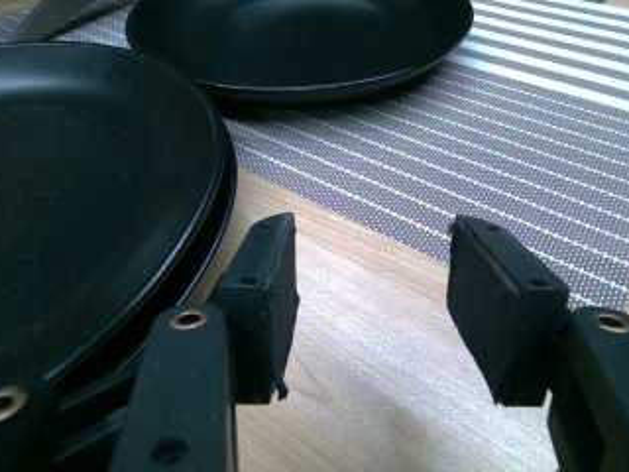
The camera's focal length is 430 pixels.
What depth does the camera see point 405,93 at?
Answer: 0.242 m
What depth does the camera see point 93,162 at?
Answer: 0.189 m
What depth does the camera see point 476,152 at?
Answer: 0.203 m
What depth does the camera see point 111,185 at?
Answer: 0.178 m
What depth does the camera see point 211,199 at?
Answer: 0.141 m
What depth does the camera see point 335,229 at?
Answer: 0.177 m
